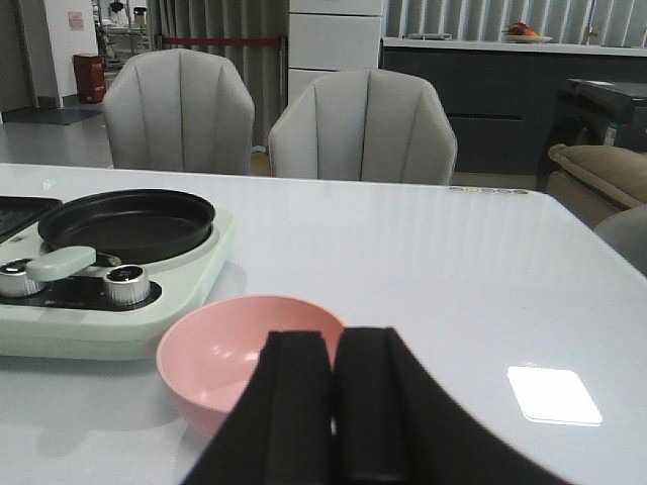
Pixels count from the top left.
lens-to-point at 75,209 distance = 52.5 centimeters.
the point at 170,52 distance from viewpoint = 175.9 centimeters.
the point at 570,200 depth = 151.3 centimeters.
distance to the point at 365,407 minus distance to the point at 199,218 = -45.1 centimeters.
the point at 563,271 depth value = 59.9 centimeters.
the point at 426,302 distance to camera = 51.8 centimeters.
